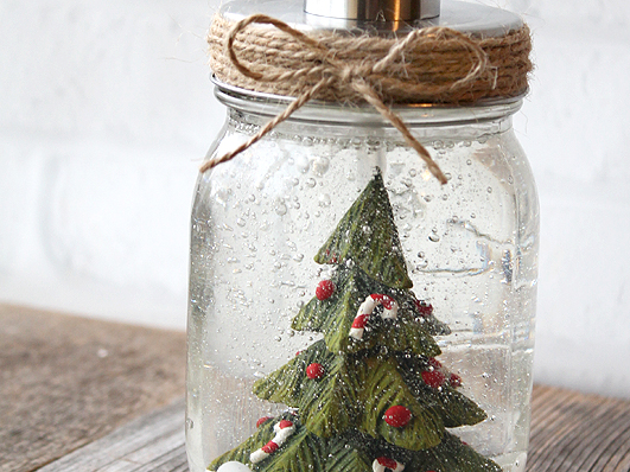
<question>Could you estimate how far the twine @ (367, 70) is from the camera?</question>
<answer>14.8 inches</answer>
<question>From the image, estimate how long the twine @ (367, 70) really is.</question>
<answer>2.8 inches</answer>
